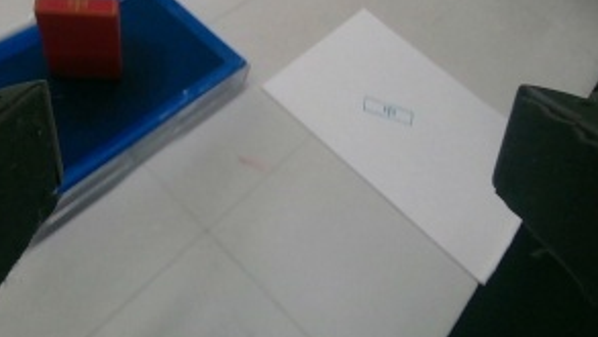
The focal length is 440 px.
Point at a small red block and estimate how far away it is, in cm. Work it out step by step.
Location: (78, 35)
Endpoints: (41, 35), (119, 35)
Apparent size = 119 − 41 = 78 px
True size ≈ 3.2 cm
Depth = focal length × true size / apparent size = 440 × 3.2 / 78 = 18.1 cm
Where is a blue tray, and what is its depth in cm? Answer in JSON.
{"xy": [152, 86], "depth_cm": 21.7}
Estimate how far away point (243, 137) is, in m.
0.228
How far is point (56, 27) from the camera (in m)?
0.182
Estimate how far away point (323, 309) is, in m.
0.192
